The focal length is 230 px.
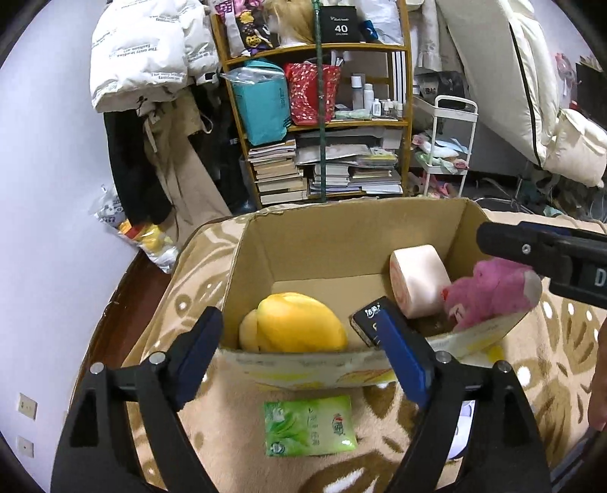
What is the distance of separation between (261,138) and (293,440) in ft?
2.914

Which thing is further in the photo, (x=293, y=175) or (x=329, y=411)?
(x=293, y=175)

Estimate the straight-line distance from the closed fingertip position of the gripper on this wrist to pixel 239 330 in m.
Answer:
0.061

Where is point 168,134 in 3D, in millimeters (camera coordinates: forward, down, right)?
(682, -411, -478)

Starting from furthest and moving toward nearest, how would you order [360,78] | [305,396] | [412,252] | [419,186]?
1. [419,186]
2. [360,78]
3. [412,252]
4. [305,396]

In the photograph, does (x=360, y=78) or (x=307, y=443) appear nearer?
(x=307, y=443)

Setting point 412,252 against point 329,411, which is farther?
point 412,252

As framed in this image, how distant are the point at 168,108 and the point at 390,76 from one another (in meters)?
0.952

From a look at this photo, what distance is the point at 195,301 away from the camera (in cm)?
31.0

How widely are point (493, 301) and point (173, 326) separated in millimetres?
357

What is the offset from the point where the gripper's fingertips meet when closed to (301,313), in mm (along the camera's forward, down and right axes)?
(58, 20, 1)

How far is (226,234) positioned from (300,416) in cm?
33.5

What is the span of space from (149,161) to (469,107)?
1171 millimetres

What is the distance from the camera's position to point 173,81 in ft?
1.414

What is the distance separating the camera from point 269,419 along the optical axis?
6.08 inches

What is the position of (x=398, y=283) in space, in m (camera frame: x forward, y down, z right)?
(0.233, 0.039, 0.105)

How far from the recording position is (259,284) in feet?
0.763

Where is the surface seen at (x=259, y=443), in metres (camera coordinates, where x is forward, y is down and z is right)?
(0.163, 0.188, -0.039)

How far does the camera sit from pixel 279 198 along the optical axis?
1.024 meters

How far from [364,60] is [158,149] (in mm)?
967

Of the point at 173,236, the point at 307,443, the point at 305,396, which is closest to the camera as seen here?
the point at 307,443

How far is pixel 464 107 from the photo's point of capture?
1.851ft

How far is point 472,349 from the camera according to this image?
0.143m

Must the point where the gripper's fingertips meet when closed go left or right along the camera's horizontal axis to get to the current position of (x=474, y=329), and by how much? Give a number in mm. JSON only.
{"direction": "right", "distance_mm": 112}

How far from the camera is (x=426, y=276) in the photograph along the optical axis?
0.208 meters

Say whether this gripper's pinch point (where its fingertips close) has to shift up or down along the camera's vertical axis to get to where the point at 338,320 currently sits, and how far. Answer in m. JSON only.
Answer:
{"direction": "down", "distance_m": 0.034}

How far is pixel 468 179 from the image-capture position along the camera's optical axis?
3.721 feet
